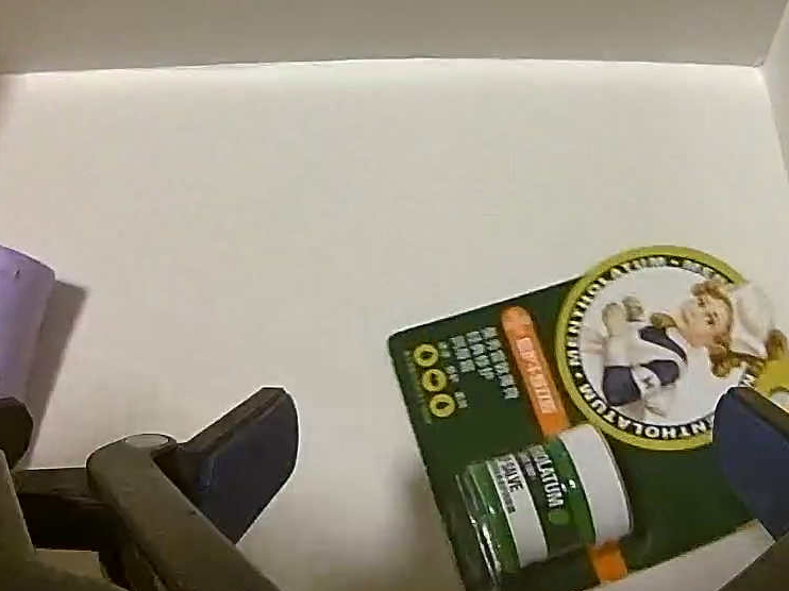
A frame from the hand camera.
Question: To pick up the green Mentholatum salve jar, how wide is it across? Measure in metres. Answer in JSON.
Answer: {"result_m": 0.038}

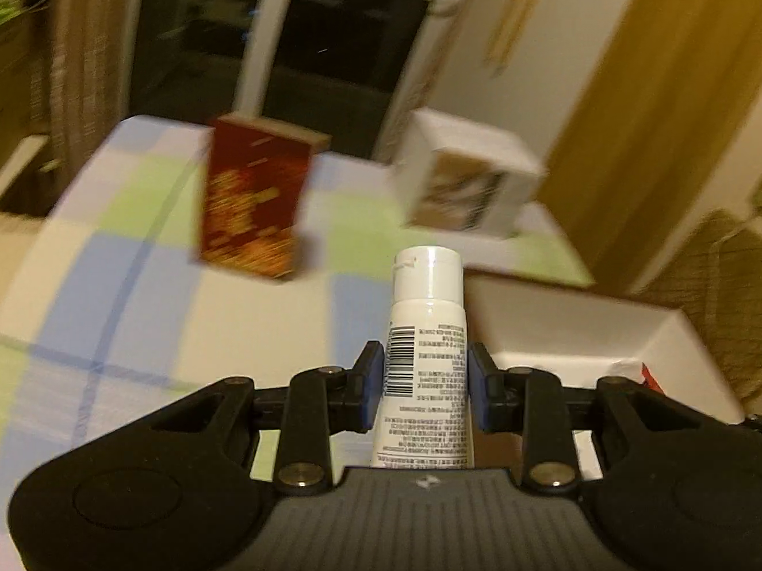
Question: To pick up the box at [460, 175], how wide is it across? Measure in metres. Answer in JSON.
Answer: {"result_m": 0.219}

